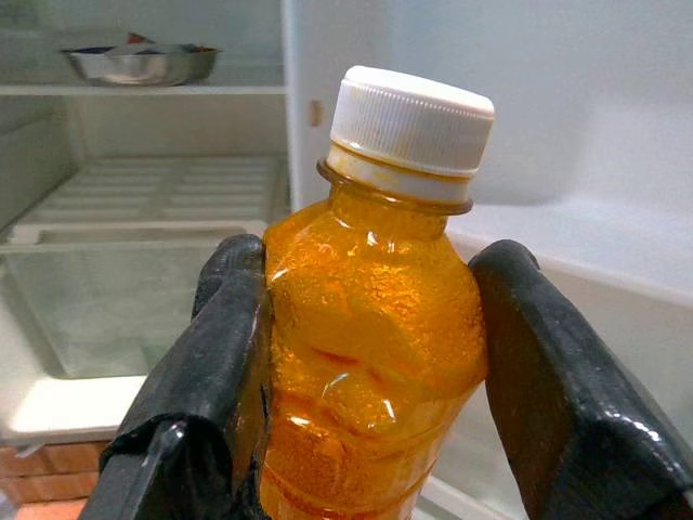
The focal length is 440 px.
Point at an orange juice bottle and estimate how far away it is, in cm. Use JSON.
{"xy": [379, 349], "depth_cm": 7.6}
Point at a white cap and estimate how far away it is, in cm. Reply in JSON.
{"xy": [419, 125], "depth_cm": 7.0}
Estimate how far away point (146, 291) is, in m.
0.567
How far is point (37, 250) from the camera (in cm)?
51.4
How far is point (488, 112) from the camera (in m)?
0.073
